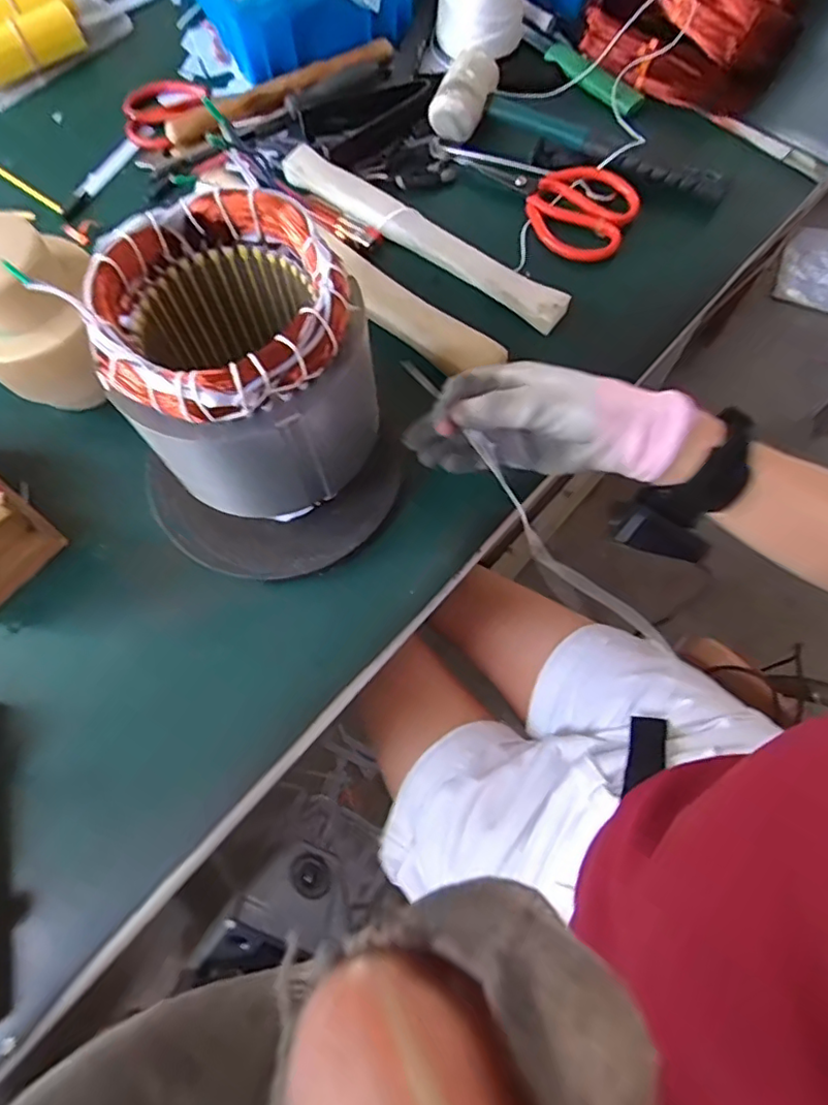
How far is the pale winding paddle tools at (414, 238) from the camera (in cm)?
53.5
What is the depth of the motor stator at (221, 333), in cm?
36.9
